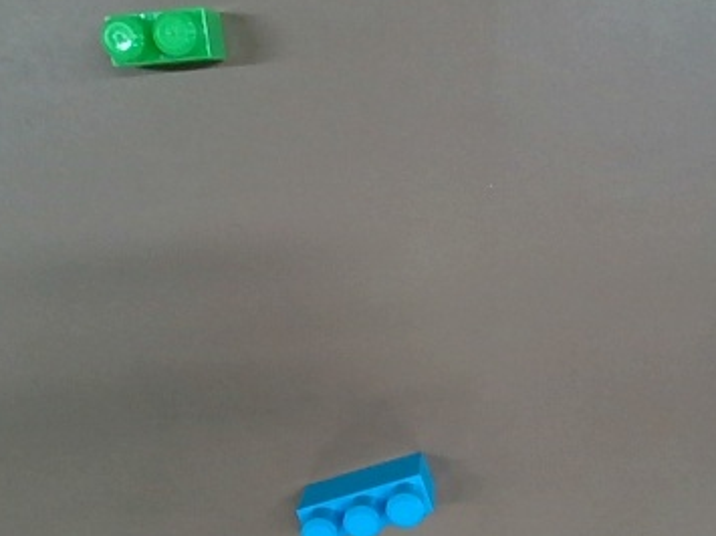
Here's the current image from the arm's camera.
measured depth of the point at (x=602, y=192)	53.1 centimetres
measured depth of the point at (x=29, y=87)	55.7 centimetres
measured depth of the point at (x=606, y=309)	54.9 centimetres
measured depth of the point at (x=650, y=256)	53.8 centimetres
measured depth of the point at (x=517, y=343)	56.2 centimetres
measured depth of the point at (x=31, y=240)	58.2 centimetres
